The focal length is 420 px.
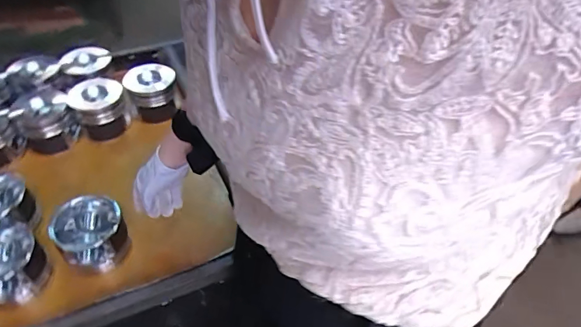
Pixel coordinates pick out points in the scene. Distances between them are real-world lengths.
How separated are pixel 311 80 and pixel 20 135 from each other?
34.63 inches

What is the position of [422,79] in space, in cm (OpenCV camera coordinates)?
(5.8, -3.7, 18.4)

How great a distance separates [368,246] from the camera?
236mm

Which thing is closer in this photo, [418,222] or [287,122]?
[418,222]

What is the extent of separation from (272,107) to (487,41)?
0.119 meters

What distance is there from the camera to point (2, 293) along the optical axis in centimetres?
65.6

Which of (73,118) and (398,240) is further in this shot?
(73,118)

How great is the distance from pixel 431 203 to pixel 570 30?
9.6 centimetres

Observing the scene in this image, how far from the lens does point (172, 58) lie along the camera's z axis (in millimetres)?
1121

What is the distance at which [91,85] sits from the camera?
3.065ft

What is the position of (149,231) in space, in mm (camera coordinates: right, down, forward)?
(-274, 132, 811)

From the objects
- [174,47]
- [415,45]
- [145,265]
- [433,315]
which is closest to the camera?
[415,45]

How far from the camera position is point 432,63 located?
18.0 cm

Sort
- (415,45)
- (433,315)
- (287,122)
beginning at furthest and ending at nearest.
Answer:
(433,315) > (287,122) > (415,45)

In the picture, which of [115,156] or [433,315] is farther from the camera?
[115,156]

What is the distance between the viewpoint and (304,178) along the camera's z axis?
243 millimetres

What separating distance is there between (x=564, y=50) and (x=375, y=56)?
74 mm

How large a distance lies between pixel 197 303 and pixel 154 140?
17.17 inches

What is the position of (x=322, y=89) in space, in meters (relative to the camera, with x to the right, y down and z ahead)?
(0.017, -0.039, 0.219)

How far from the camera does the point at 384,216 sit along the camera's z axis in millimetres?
221

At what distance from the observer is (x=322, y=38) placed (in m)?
0.202

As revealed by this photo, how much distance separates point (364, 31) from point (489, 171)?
0.288ft

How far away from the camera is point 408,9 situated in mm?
179
